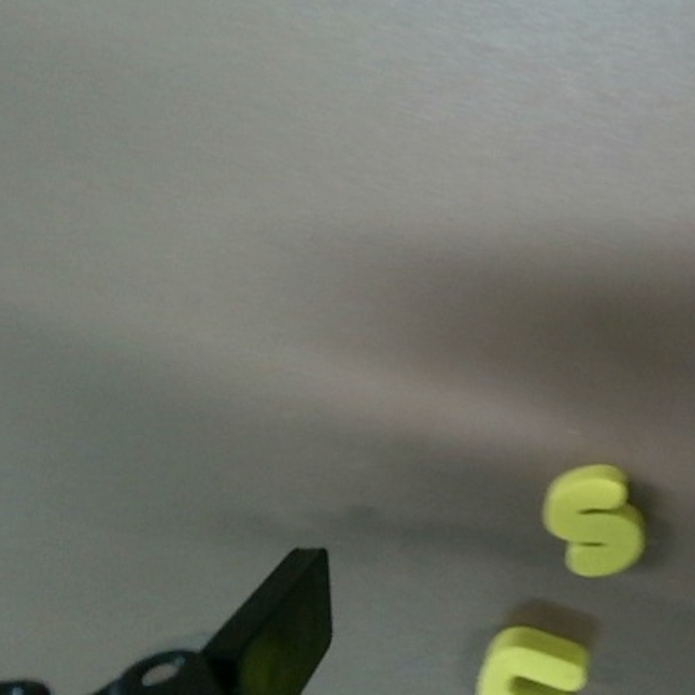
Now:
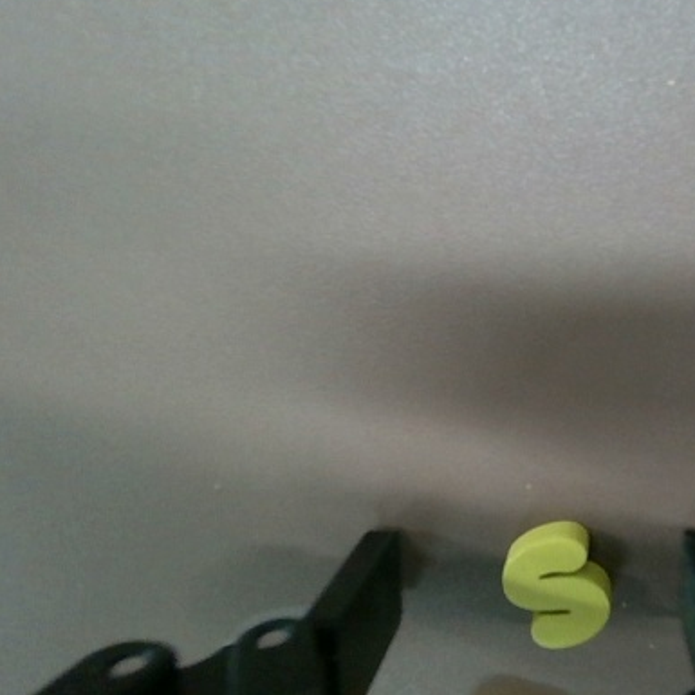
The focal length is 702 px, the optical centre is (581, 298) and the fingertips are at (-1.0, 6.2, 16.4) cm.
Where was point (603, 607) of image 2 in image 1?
[636, 543]
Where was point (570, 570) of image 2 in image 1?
[608, 508]
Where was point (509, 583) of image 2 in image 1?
[549, 516]
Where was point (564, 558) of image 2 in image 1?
[602, 497]
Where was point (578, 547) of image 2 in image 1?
[616, 489]
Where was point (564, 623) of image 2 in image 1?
[598, 554]
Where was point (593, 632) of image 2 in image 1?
[625, 565]
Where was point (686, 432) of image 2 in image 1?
out of view
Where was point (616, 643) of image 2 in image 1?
[644, 577]
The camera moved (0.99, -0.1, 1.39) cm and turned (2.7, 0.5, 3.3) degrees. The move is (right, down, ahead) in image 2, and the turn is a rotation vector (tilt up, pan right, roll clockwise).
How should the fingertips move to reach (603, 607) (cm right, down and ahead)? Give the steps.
In image 1: (636, 543)
Lens distortion: small
With the camera's turn undone = (636, 543) rotated by (-2.7, -0.5, -3.3) degrees = (646, 577)
Parallax in x = 646 − 603 = 43 px
Pixels from centre = 646 − 581 = 65 px
Depth = (focal length × move right − pixels from centre × move ahead) / parallax = (702 × 0.99 − 65 × 1.39) / 43 = (694.98 − 90.35) / 43 = 604.63 / 43 = 14.1 cm
Right of the camera = (x − centre x) × depth / focal length = (603 − 581) × 14.1 / 702 = 0.4 cm
Down from the camera = (y − centre y) × depth / focal length = (607 − 298) × 14.1 / 702 = 6.2 cm
Offset = (right, down, depth) − fingertips = (0.4, 6.2, 14.1) − (-1.0, 6.2, 16.4) = (1.4, 0.0, -2.3) cm
Between the fingers? yes
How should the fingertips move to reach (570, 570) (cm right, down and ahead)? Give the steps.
In image 1: (608, 508)
Lens distortion: small
With the camera's turn undone = (608, 508) rotated by (-2.7, -0.5, -3.3) degrees = (615, 543)
Parallax in x = 615 − 570 = 45 px
Pixels from centre = 615 − 581 = 34 px
Depth = (focal length × move right − pixels from centre × move ahead) / parallax = (702 × 0.99 − 34 × 1.39) / 45 = (694.98 − 47.26) / 45 = 647.72 / 45 = 14.4 cm
Right of the camera = (x − centre x) × depth / focal length = (570 − 581) × 14.4 / 702 = -0.2 cm
Down from the camera = (y − centre y) × depth / focal length = (570 − 298) × 14.4 / 702 = 5.6 cm
Offset = (right, down, depth) − fingertips = (-0.2, 5.6, 14.4) − (-1.0, 6.2, 16.4) = (0.8, -0.6, -2.0) cm
Between the fingers? yes
